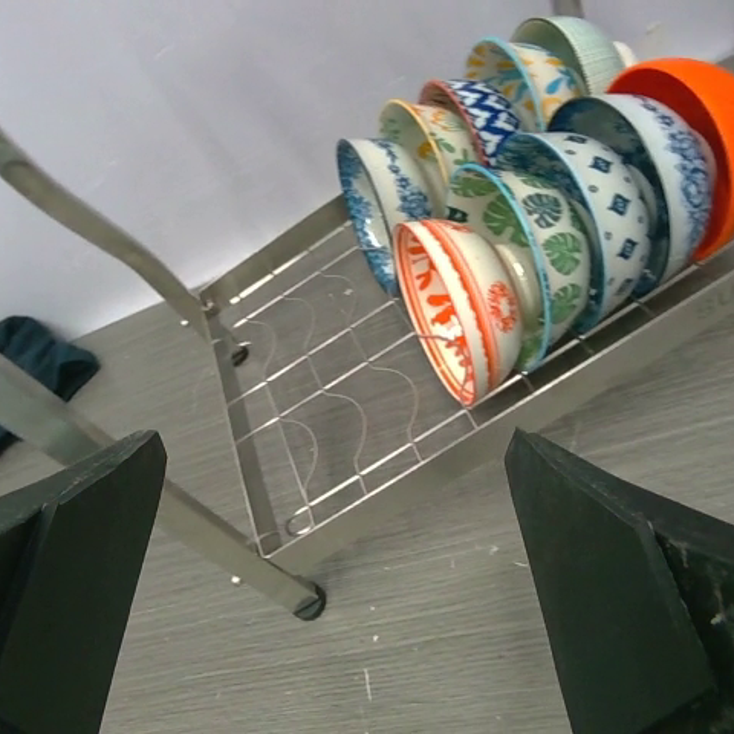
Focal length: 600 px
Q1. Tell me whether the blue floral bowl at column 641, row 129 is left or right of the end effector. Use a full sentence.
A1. Relative to the gripper, the blue floral bowl at column 641, row 129 is on the right.

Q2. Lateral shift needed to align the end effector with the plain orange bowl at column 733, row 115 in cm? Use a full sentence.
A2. To line the gripper up with the plain orange bowl at column 733, row 115, it needs to move 19.3 cm right.

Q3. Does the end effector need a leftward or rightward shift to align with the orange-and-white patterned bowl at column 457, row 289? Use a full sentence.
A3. Measured against the claw, the orange-and-white patterned bowl at column 457, row 289 lies right.

